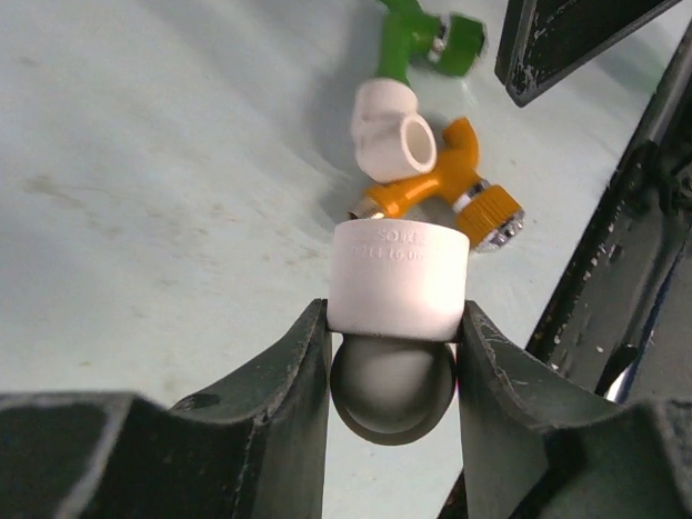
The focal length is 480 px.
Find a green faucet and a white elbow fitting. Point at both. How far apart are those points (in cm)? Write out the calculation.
Green faucet: at (440, 38), depth ≈ 31.0 cm
White elbow fitting: at (394, 141), depth ≈ 25.8 cm
Difference across the image ≈ 8.5 cm
Depth difference = 31.0 − 25.8 = 5.2 cm
Total distance = √(difference across the image² + depth difference²) = √(8.5² + 5.2²) = 10.0 cm
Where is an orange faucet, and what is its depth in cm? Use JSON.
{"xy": [490, 213], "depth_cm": 27.8}
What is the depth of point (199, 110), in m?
0.274
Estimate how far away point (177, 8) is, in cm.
28.7
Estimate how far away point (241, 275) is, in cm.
25.6
